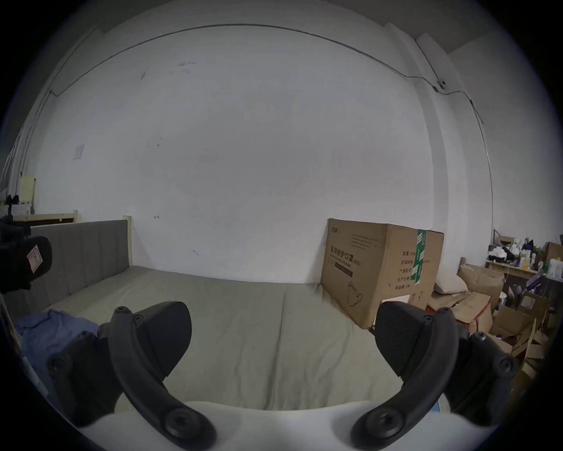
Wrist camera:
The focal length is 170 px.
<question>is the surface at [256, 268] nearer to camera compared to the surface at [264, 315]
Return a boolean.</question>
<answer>False</answer>
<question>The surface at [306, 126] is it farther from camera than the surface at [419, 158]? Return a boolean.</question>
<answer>False</answer>
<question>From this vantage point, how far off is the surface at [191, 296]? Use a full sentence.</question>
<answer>Measured from the camera, the surface at [191, 296] is 75.6 centimeters away.</answer>
